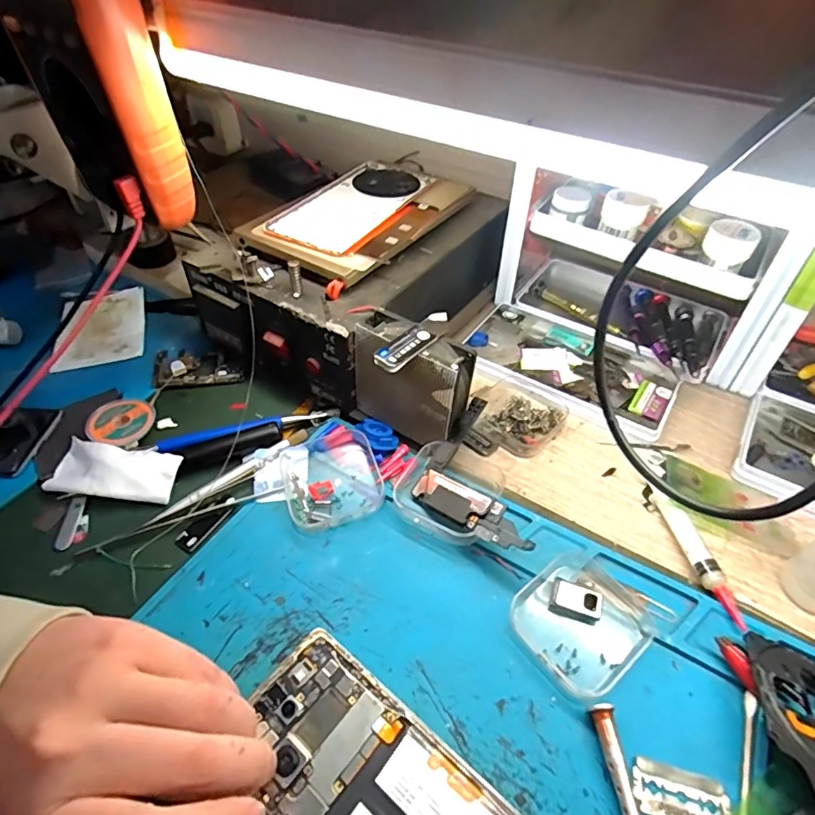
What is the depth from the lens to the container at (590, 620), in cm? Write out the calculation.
Opposite edges: (536, 575), (623, 675)
Actual size across the view ~ 7.5 cm
Size in the image = sqrt((623 - 536)**2 + (675 - 575)**2) = 133 px
Focal length ~ 510 px
Distance = focal length * actual size / size in the image = 510 * 7.5 / 133 = 28.8 cm
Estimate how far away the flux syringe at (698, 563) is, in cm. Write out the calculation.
Opposite edges: (647, 484), (745, 632)
Actual size across the view ~ 11.2 cm
Size in the image = sqrt((745 - 647)**2 + (632 - 484)**2) = 178 px
Distance = focal length * actual size / size in the image = 510 * 11.2 / 178 = 32.1 cm
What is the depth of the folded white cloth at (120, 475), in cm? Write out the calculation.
Opposite edges: (57, 464), (173, 482)
Actual size across the view ~ 8.1 cm
Size in the image = sqrt((173 - 57)**2 + (482 - 464)**2) = 117 px
Distance = focal length * actual size / size in the image = 510 * 8.1 / 117 = 35.3 cm
